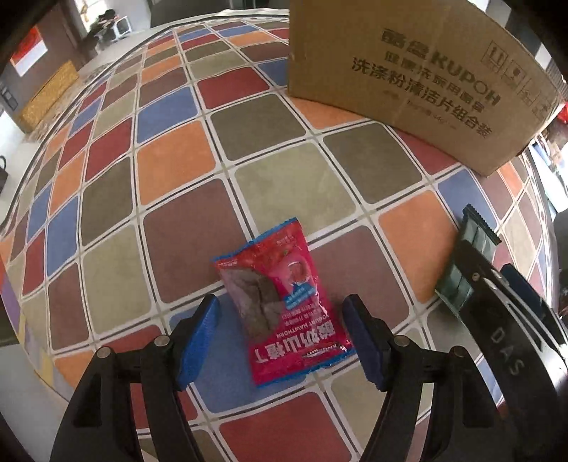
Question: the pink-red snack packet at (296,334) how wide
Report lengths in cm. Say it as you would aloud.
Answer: Four centimetres

